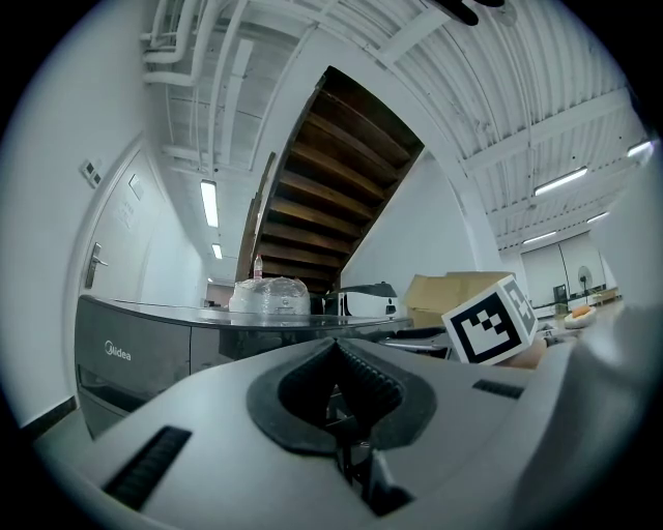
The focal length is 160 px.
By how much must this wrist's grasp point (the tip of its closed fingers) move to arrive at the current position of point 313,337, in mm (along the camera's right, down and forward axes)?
(-31, 37, 69)

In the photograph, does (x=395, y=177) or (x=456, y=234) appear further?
(x=395, y=177)

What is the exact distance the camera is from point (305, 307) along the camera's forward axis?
1114 millimetres

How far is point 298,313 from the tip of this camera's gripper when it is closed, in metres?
1.000

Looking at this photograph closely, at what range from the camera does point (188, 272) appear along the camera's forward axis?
2.595 meters

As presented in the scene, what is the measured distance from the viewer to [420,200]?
145.7 centimetres

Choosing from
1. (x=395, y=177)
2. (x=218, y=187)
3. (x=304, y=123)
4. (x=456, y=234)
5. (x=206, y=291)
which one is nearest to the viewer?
(x=304, y=123)

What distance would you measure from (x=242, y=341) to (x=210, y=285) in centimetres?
488.7

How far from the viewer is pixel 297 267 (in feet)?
6.899

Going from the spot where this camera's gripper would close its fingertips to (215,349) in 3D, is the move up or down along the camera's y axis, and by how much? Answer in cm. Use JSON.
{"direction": "down", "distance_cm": 3.7}

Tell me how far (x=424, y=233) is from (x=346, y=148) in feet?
3.590

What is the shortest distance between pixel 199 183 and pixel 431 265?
313.7cm

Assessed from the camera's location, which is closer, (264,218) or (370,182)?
(264,218)

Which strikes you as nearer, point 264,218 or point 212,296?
point 264,218

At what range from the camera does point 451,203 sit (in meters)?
1.198

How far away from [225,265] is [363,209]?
3.796 metres

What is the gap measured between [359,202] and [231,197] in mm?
1980

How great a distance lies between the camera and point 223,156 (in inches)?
49.44

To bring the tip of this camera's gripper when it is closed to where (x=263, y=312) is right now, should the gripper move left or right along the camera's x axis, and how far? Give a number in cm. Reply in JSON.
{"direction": "left", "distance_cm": 46.3}

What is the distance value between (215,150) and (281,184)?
870 millimetres

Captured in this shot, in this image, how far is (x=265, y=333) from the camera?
158 millimetres

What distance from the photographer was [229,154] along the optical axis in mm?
1248

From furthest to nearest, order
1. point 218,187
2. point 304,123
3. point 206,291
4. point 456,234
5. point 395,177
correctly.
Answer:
point 206,291
point 218,187
point 395,177
point 456,234
point 304,123

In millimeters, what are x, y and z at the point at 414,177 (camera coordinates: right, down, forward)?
(938, -980, 1520)

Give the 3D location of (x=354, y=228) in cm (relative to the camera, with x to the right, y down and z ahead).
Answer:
(28.6, -44.9, 193.5)

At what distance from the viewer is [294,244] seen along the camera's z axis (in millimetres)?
1864

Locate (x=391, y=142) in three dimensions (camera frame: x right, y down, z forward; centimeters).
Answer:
(57.7, -119.4, 125.2)
